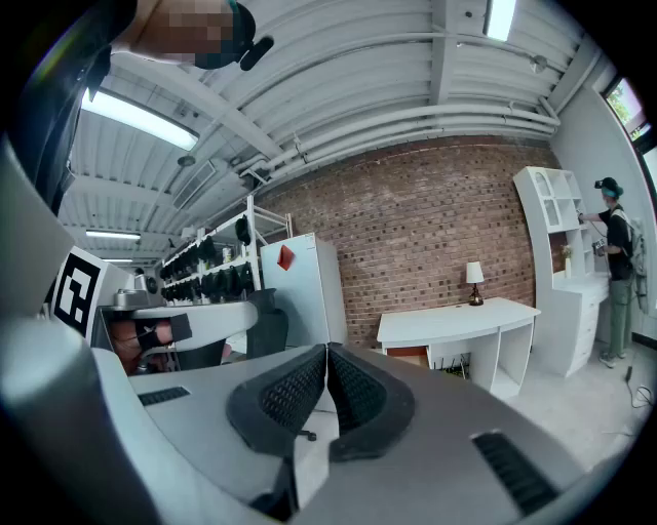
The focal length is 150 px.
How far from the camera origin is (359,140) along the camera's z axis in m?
1.273

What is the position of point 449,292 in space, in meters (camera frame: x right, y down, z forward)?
(1.115, 0.253, 1.230)

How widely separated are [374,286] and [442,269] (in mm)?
678

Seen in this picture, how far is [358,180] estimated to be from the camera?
1.520 meters

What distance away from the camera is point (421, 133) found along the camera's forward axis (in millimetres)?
1124

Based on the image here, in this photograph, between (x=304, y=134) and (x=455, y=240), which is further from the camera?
(x=304, y=134)

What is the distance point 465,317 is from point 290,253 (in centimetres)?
141.1

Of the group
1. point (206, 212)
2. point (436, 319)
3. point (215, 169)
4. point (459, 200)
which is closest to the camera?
point (436, 319)

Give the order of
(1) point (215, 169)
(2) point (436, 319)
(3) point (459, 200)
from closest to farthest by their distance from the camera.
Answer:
1. (2) point (436, 319)
2. (3) point (459, 200)
3. (1) point (215, 169)

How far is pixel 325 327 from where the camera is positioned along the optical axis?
102.0 cm

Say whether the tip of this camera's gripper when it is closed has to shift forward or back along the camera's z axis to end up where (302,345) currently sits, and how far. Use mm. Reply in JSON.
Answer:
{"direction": "forward", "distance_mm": 978}

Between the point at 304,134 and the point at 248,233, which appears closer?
the point at 248,233

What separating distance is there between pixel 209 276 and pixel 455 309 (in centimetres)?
238.5

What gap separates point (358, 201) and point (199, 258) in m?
1.929

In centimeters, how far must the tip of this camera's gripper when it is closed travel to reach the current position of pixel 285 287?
107.3

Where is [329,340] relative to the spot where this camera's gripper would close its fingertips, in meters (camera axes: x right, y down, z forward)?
(0.001, 0.472, 0.910)

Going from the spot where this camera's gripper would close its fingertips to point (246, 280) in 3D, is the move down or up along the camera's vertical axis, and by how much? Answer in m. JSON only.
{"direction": "down", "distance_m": 0.063}

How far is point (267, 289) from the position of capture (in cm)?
105.8

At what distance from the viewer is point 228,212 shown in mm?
2210

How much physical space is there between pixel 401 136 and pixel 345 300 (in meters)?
1.788

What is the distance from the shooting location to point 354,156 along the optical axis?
1.526m

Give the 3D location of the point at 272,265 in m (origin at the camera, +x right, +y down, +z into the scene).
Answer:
(-0.447, -0.005, 1.166)

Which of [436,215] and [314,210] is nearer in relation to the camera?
[436,215]

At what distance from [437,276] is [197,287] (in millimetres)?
2581

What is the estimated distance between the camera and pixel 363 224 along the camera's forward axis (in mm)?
1513

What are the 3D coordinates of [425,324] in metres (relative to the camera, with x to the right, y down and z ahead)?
(0.719, 0.443, 1.017)

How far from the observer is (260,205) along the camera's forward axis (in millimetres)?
2014
